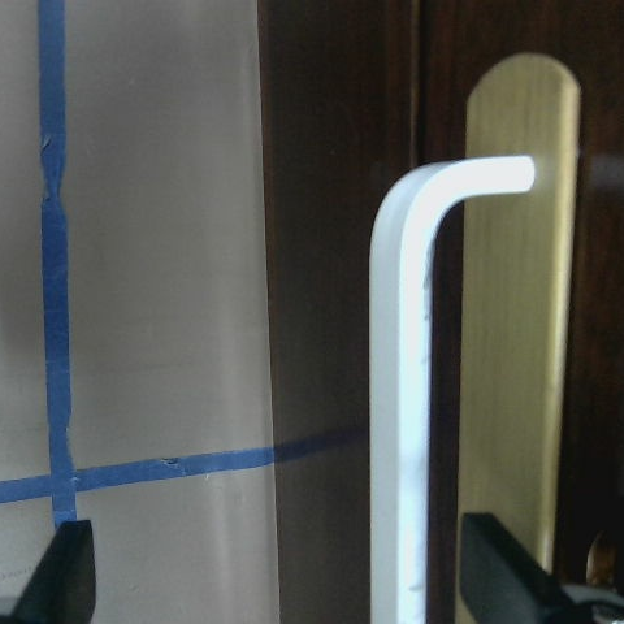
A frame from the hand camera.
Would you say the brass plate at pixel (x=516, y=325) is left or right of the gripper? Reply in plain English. To bring the tool in line with the brass plate at pixel (x=516, y=325), nudge it right.
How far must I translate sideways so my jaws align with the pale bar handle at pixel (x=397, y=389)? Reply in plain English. The off-center distance of the pale bar handle at pixel (x=397, y=389) from the gripper centerline is 2.4 centimetres right.
